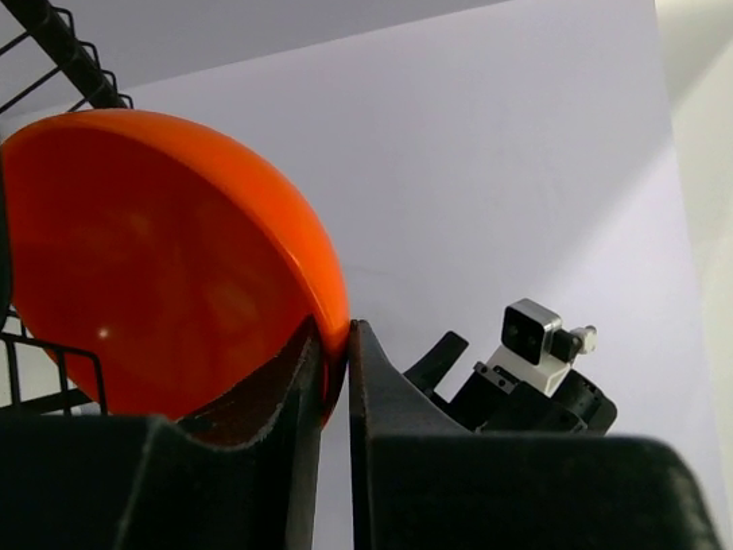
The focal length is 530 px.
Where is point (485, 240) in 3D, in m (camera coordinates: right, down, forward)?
(0.165, -0.048, 0.734)

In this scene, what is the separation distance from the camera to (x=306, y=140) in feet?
2.28

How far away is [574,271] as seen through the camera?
2.480 ft

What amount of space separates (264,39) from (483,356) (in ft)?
1.67

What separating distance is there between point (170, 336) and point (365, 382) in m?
0.12

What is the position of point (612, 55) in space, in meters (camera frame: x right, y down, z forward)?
(0.344, -0.307, 0.732)

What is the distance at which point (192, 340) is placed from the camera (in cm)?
19.0

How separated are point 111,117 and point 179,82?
59.7 centimetres

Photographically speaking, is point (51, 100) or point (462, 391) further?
point (51, 100)

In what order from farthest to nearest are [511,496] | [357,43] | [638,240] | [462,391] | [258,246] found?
[638,240], [357,43], [462,391], [258,246], [511,496]

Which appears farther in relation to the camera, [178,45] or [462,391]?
[178,45]

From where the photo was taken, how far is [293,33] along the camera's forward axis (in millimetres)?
645

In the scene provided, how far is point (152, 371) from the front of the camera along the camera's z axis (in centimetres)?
18.7

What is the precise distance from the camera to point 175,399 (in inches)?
7.26

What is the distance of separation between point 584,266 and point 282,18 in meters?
0.52

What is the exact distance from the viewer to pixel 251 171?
0.435ft

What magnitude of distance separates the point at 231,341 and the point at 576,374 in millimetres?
367

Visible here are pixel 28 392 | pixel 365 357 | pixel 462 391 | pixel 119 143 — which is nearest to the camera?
pixel 365 357

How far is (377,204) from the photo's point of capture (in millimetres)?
711

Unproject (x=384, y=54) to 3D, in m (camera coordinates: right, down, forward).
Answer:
(0.024, -0.293, 0.695)

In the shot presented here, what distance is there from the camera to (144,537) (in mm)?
40

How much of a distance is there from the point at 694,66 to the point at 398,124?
49.0cm
